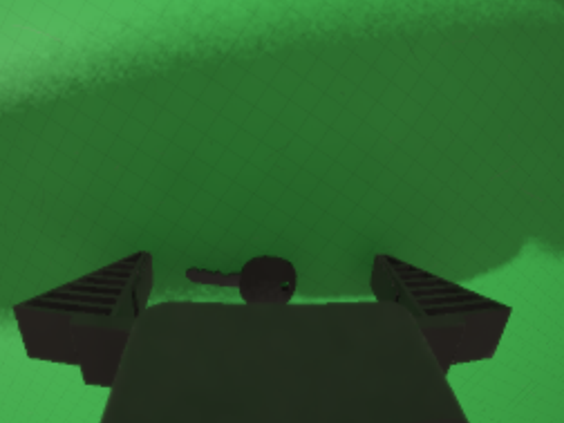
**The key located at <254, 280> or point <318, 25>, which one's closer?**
Point <318, 25>

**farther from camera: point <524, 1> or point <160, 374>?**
Point <524, 1>

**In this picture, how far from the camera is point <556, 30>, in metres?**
0.133 m

